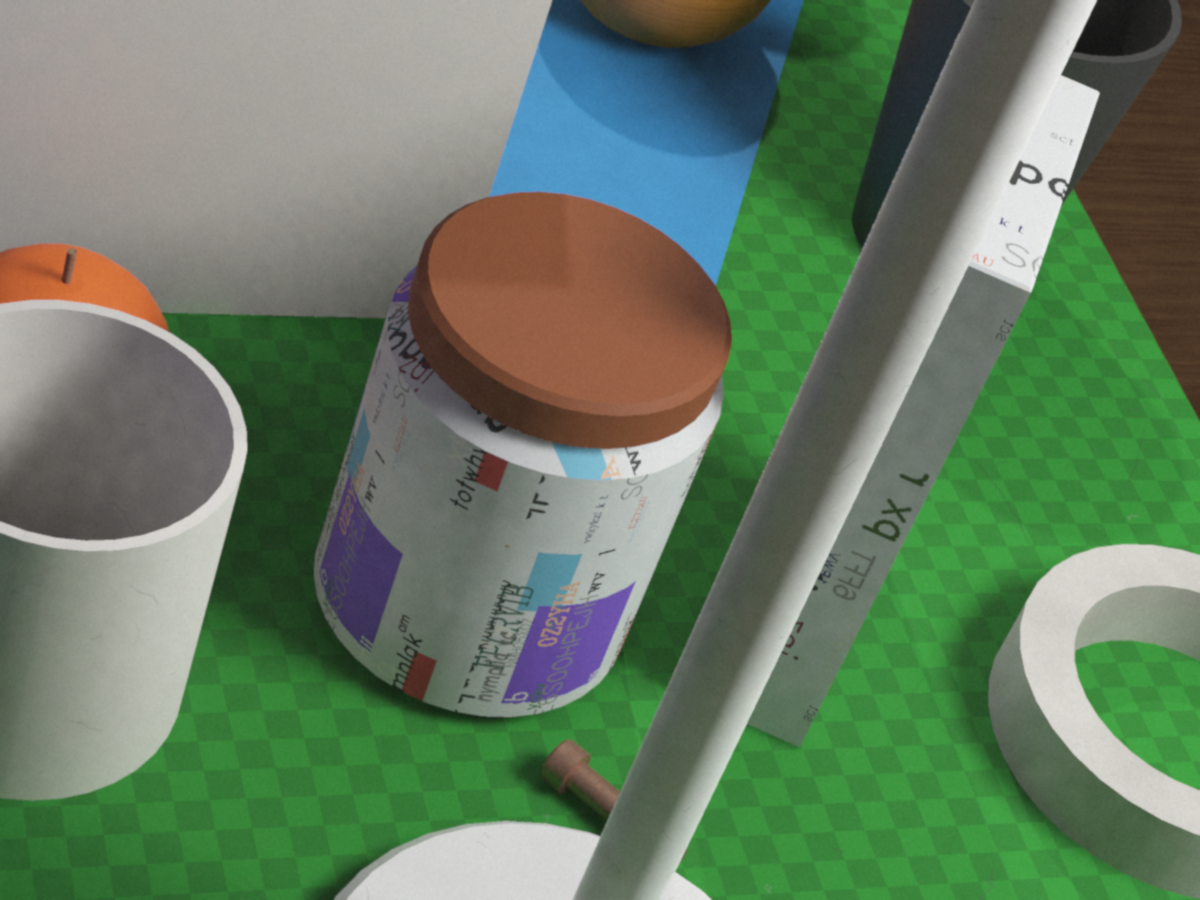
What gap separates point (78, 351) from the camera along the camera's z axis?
0.667 m

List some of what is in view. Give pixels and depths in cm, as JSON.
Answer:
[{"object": "jar", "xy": [521, 452], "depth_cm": 65.3}]

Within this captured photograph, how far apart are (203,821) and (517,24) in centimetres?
23.0

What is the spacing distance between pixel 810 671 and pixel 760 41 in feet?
1.049

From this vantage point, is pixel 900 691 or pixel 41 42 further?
pixel 900 691

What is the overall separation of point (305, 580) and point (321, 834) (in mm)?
83

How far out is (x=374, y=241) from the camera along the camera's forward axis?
797mm

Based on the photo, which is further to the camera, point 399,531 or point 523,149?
point 523,149

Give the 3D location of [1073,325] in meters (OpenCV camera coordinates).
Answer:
(0.154, -0.040, 0.910)

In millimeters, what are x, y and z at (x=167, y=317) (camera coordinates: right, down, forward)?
(-123, -38, 795)

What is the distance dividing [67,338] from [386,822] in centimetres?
14.2

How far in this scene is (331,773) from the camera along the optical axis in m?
0.695

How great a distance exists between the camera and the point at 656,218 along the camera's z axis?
0.889 meters

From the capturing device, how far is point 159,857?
0.663 metres

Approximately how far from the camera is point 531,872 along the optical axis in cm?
67.3

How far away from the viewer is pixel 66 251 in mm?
719

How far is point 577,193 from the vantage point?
887 mm

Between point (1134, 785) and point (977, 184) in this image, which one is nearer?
point (977, 184)
